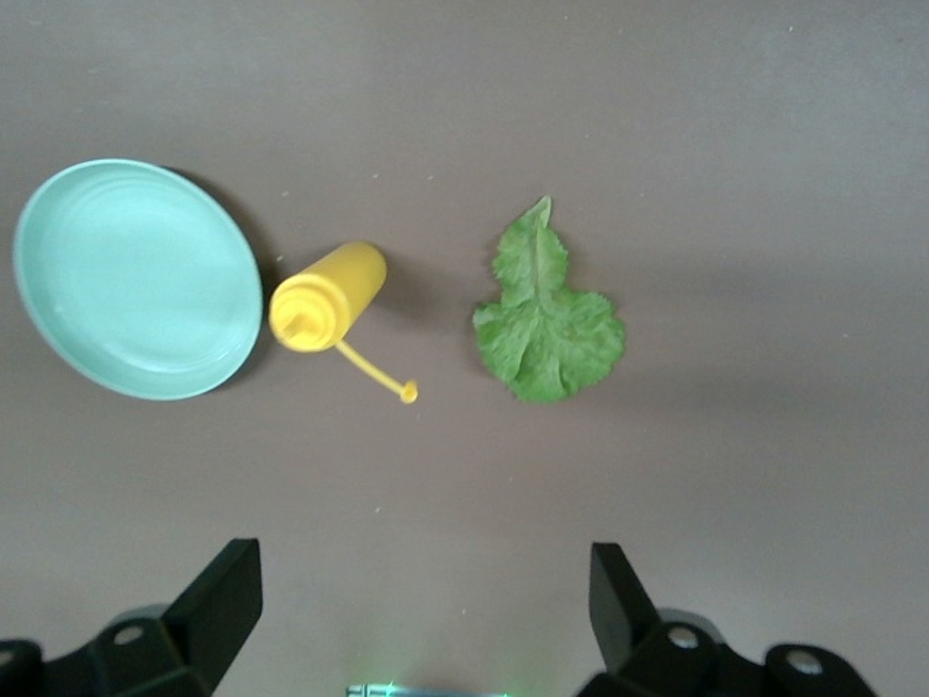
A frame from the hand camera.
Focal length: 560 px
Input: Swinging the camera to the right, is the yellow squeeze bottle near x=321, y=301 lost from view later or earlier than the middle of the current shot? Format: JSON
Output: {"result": "earlier"}
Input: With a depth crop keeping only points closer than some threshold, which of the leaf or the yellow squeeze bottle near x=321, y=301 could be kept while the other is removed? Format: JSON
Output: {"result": "the yellow squeeze bottle"}
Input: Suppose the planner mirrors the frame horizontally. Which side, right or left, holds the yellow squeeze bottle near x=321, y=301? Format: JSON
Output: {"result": "right"}
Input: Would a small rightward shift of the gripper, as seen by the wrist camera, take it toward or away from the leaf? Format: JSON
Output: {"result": "toward"}
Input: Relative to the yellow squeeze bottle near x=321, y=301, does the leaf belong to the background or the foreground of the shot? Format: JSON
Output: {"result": "the background"}
